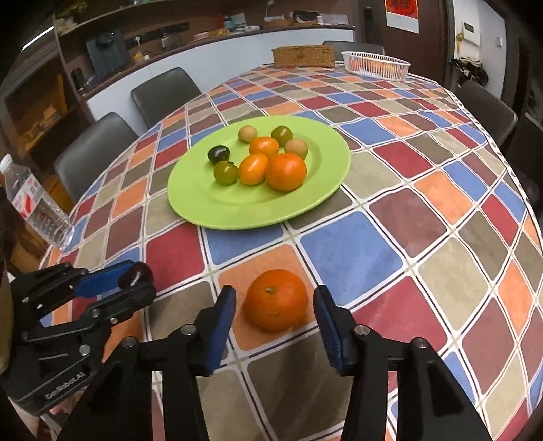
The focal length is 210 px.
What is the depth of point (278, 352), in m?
0.13
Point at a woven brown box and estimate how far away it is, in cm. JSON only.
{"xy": [287, 55], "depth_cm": 63.0}
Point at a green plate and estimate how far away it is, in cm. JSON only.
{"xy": [238, 206], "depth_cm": 19.7}
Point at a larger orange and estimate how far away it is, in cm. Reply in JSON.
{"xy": [276, 302], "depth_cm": 12.1}
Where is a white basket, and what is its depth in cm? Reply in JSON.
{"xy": [359, 63], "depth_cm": 50.6}
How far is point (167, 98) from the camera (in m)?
0.80
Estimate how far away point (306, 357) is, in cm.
12.2
